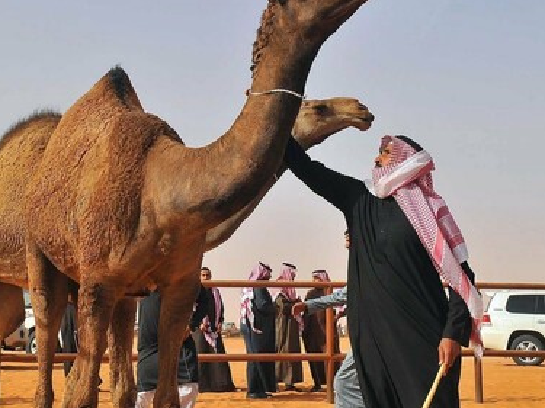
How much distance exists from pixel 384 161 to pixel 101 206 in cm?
171

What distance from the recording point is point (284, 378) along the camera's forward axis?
14.7m

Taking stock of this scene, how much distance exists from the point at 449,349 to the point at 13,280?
4.14 m

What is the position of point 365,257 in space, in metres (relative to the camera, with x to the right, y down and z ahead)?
(0.47, 0.27, 4.45)

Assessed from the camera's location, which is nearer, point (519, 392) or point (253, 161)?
point (253, 161)

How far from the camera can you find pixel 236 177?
4529mm

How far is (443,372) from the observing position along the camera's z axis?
3.96 meters

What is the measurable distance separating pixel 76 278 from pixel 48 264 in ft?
1.45

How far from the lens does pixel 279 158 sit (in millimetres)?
4519

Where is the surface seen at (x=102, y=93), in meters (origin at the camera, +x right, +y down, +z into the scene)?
(-1.22, -0.79, 6.21)

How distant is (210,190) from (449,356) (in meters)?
1.51

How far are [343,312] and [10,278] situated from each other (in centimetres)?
484

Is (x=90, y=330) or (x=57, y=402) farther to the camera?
(x=57, y=402)

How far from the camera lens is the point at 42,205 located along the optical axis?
5.66 m

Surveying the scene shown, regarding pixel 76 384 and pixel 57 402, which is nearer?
pixel 76 384

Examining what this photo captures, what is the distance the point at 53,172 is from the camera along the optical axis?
575 centimetres

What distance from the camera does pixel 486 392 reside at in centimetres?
1435

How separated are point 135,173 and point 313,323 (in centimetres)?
1037

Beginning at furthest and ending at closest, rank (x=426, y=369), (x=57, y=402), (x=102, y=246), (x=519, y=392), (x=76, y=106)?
(x=519, y=392), (x=57, y=402), (x=76, y=106), (x=102, y=246), (x=426, y=369)

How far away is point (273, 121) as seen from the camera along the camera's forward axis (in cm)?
448

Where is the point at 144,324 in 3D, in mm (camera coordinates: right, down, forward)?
(-1209, 1141, 8184)

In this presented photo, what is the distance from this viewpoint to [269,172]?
14.8 feet

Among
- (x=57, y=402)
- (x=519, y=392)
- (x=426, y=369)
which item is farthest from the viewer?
(x=519, y=392)
